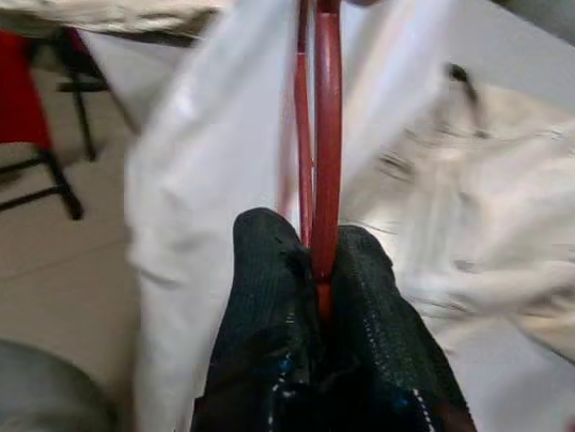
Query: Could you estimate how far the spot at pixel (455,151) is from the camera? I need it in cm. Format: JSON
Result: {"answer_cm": 32.3}
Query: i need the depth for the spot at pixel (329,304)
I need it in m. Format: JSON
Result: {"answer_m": 0.078}
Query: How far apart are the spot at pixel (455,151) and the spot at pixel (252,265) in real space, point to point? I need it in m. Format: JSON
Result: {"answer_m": 0.286}
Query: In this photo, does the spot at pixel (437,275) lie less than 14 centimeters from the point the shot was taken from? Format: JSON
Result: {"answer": false}
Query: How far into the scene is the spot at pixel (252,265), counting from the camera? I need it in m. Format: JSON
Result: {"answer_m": 0.075}
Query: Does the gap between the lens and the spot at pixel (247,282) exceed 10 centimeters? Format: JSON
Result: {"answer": false}
